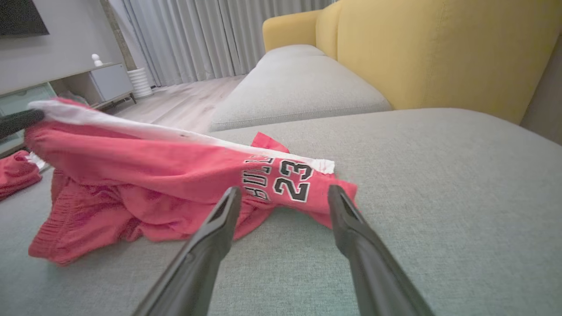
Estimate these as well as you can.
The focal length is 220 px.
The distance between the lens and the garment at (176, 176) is 18.2 centimetres.
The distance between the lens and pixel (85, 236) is 18.8 centimetres.
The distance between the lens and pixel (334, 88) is 67.7 centimetres.
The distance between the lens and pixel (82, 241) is 18.9 centimetres.
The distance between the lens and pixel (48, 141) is 17.8 centimetres.
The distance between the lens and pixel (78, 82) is 211.1 centimetres.
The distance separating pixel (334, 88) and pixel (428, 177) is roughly 52.1 centimetres.
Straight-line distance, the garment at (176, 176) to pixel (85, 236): 10.3 centimetres.
